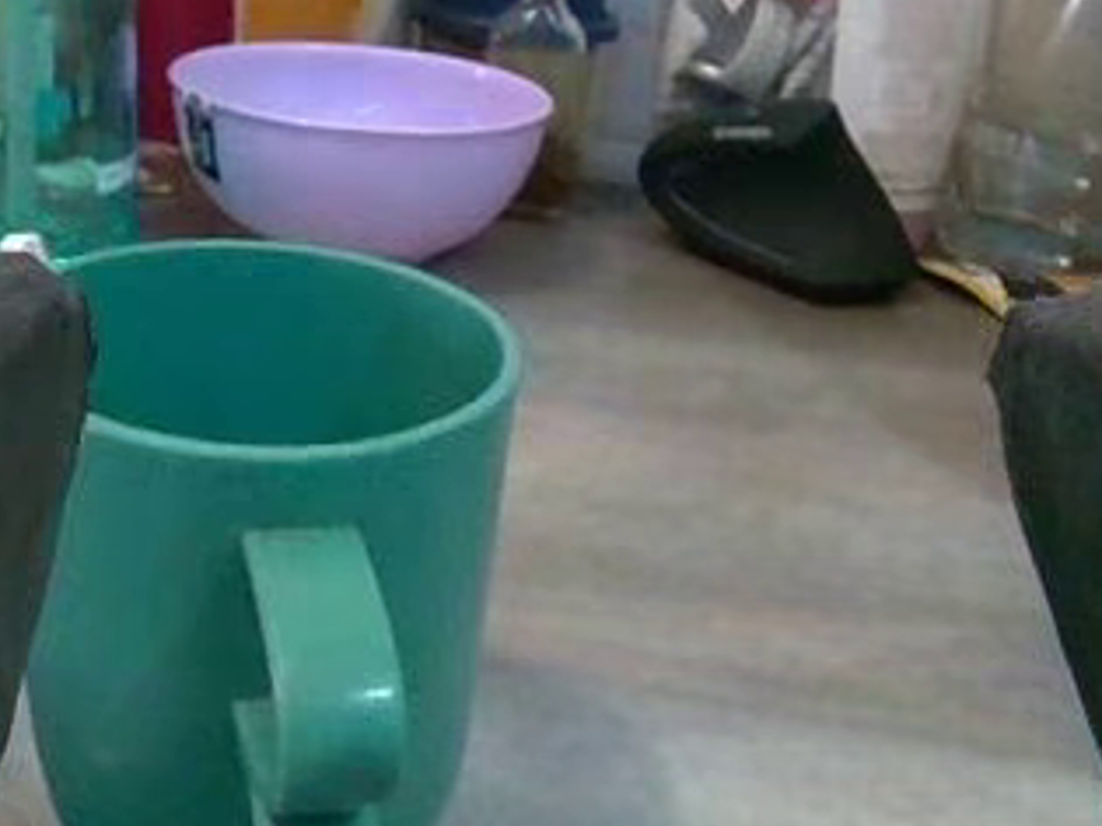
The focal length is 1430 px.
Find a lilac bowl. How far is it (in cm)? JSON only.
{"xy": [337, 145], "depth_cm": 46.7}
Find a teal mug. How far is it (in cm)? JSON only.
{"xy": [260, 624], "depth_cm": 18.2}
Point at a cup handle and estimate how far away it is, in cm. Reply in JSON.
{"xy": [323, 740], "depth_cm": 16.0}
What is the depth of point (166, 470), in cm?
17.8
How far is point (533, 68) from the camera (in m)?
0.590
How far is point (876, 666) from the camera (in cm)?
31.5
